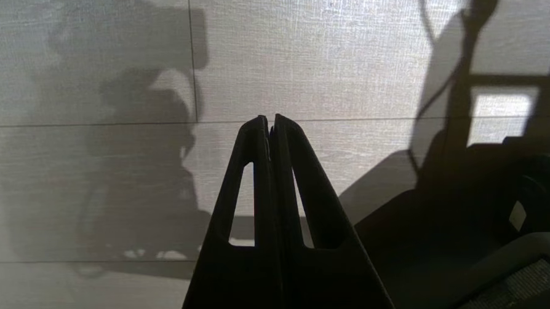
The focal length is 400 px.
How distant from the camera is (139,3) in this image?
385 mm

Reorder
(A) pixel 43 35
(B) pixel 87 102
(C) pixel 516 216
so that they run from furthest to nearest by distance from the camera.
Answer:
(C) pixel 516 216, (B) pixel 87 102, (A) pixel 43 35

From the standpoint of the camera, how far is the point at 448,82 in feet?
1.459

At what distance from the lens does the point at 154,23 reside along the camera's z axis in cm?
39.3

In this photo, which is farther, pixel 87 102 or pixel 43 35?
pixel 87 102

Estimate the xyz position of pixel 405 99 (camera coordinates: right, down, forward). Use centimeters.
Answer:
(14.1, -6.1, 45.0)

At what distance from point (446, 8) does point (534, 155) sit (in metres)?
0.186

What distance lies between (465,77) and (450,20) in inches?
2.56

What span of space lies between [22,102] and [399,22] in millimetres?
413

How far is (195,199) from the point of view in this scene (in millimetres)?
485

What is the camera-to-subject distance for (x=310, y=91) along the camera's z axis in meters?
0.438

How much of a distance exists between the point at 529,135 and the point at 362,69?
0.211m

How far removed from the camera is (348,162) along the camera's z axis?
47.8cm

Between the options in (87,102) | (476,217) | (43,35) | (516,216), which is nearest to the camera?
(43,35)

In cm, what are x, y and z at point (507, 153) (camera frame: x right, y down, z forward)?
(26.6, -0.1, 48.8)

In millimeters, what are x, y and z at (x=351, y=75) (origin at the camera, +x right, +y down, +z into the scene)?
(80, -84, 434)

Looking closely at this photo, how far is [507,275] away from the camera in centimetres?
31.6

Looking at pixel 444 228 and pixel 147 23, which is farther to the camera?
pixel 444 228

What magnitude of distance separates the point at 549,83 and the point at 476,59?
0.284ft

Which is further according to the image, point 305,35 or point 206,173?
point 206,173

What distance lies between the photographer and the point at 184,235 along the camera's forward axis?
1.666 ft

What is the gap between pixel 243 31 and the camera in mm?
404

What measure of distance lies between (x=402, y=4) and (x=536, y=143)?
0.761 ft
